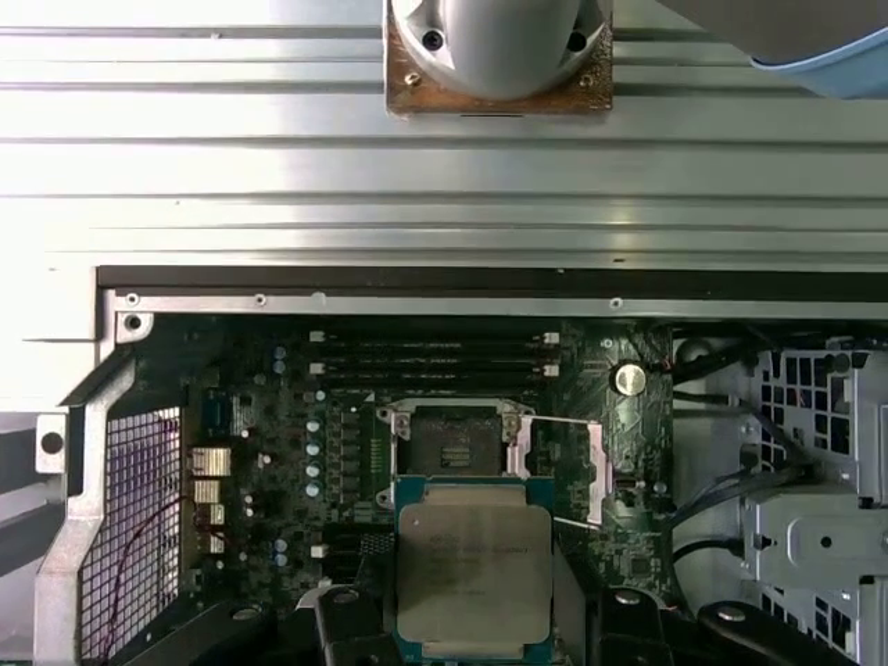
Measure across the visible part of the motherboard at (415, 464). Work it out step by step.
Real size ≈ 30.2 cm
Edge pixels: (190, 464), (670, 464)
Size in the image = 670 - 190 = 480 px
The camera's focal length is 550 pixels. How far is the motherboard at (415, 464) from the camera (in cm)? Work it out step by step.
Distance = focal length · real size / size in the image = 550 · 30.2 / 480 = 34.6 cm
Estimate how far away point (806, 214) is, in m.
0.39
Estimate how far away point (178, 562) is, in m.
0.32
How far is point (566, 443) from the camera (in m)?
0.36
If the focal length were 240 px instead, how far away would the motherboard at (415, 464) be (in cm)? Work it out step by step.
Distance = focal length · real size / size in the image = 240 · 30.2 / 480 = 15.1 cm
